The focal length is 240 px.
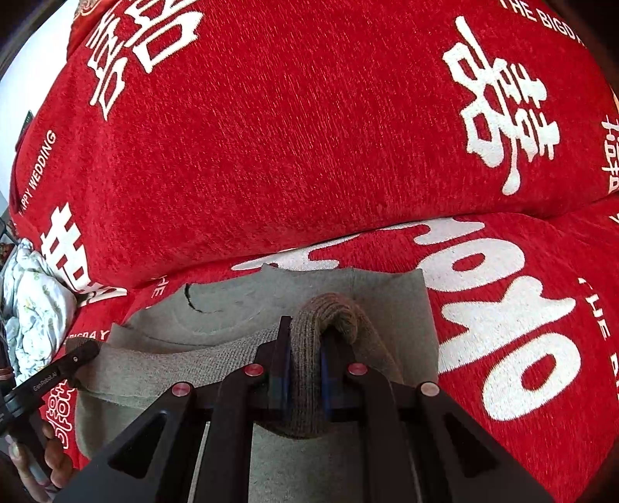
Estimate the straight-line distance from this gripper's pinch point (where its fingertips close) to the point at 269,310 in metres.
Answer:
0.113

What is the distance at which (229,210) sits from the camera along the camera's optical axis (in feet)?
0.782

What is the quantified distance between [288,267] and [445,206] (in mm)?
200

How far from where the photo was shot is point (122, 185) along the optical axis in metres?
0.234

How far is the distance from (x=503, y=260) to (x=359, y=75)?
23.4 centimetres

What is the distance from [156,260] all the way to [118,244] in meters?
0.076

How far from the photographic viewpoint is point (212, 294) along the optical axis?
295 mm

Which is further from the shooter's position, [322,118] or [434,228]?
[434,228]

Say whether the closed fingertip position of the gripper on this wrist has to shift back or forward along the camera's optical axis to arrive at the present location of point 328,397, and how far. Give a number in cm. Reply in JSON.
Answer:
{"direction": "back", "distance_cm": 6.2}

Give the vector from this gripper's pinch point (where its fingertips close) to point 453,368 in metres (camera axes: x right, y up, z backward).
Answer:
(0.115, -0.043, -0.014)

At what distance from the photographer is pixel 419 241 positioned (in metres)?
0.253

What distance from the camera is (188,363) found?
16.3 cm

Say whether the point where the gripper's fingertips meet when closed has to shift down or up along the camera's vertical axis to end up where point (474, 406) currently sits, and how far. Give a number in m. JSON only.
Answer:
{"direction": "down", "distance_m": 0.066}

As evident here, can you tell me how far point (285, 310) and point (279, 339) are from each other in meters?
0.132

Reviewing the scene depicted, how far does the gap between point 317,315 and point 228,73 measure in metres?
0.227

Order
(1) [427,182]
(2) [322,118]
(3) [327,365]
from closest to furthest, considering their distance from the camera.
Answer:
(3) [327,365] → (2) [322,118] → (1) [427,182]

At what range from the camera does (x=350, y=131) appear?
0.596ft

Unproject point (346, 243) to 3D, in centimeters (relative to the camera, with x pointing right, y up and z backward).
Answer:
(5.3, 2.5, -28.9)

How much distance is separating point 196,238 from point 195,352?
14.4cm

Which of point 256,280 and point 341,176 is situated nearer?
point 341,176

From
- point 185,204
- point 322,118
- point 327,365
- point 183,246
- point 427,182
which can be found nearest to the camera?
point 327,365

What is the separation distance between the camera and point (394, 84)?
6.07 inches

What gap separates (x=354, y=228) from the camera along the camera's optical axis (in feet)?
0.865

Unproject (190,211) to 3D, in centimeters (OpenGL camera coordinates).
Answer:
(-12.9, 5.9, -24.4)

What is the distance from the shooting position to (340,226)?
254 millimetres

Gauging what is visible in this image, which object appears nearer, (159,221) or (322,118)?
(322,118)

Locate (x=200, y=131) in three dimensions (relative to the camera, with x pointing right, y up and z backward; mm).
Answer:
(-103, 133, -195)
